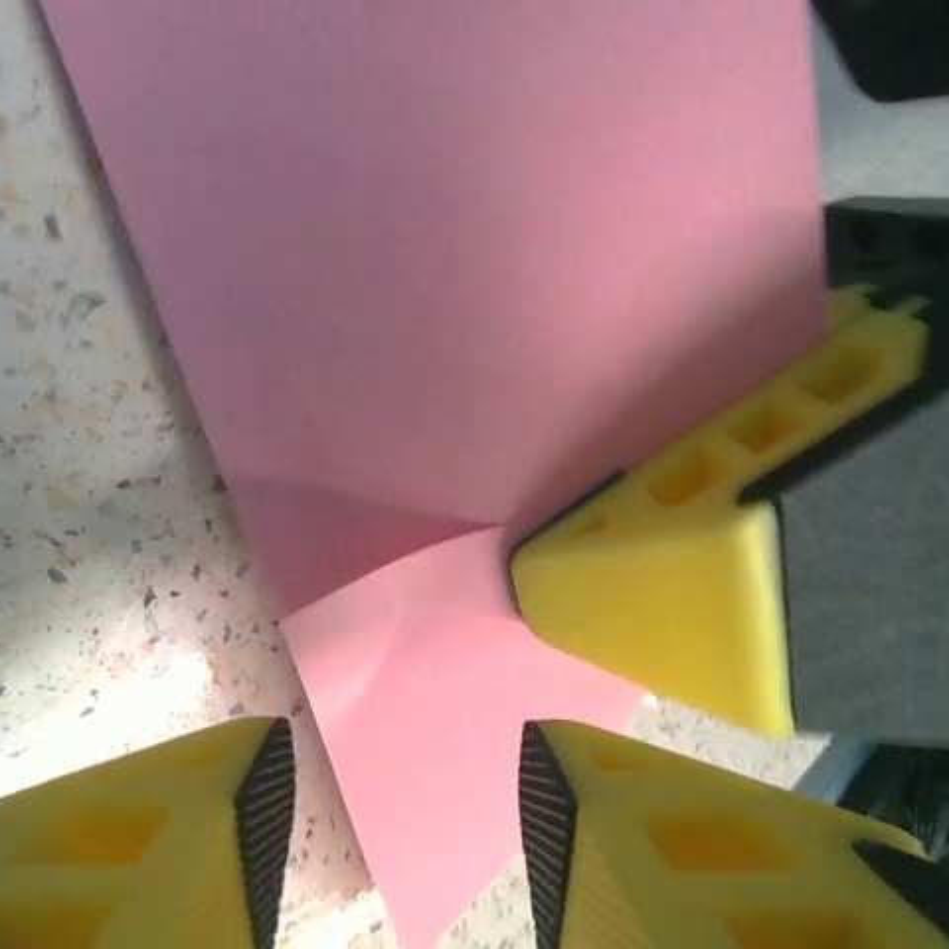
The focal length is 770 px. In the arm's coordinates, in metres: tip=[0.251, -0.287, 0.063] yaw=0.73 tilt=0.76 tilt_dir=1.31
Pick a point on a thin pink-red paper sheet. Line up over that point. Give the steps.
Thin pink-red paper sheet: at (467, 248)
Spot straight below the gripper: (216, 645)
Error right in the picture ≈ 0.020 m
Error up in the picture ≈ 0.065 m
Picture right, in the arm's axes = (cos(yaw), sin(yaw)) = (cos(0.73), sin(0.73)) = (0.745, 0.667)
Picture up, in the arm's axes = (-sin(yaw), cos(yaw)) = (-0.667, 0.745)
Move = error right · picture right + error up · picture up = 0.020 · (0.745, 0.667) + 0.065 · (-0.667, 0.745) = (-0.028, 0.062) m
New position = tip + move = (0.251, -0.287) + (-0.028, 0.062) = (0.223, -0.225) m
Length of the move = √((-0.028)² + 0.062²) = 0.068 m
Lined up to begin with (within 0.02 m)? 0.068 ≥ 0.02, so no
